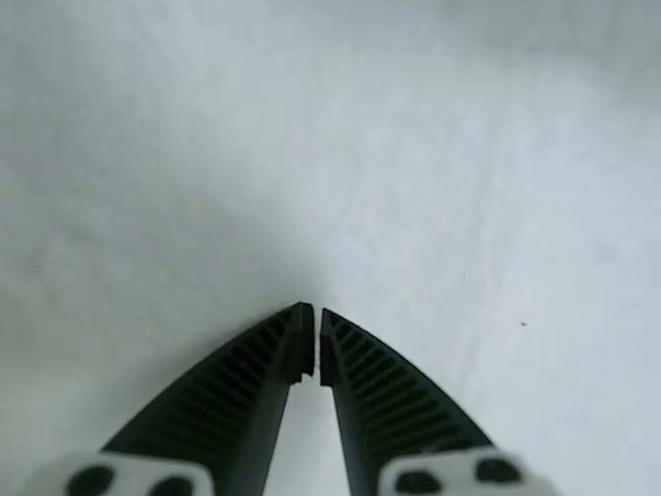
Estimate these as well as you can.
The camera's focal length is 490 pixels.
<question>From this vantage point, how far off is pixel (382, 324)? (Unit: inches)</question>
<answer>5.0 in</answer>
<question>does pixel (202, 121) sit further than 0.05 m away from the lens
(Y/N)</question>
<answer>Y</answer>
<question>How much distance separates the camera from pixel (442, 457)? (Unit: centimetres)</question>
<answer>7.7 cm</answer>
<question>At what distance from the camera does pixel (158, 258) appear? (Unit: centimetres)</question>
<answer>12.1 cm</answer>
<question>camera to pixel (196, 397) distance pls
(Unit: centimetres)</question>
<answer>9.4 cm</answer>
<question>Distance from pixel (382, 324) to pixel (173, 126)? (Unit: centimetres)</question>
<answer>7.0 cm</answer>
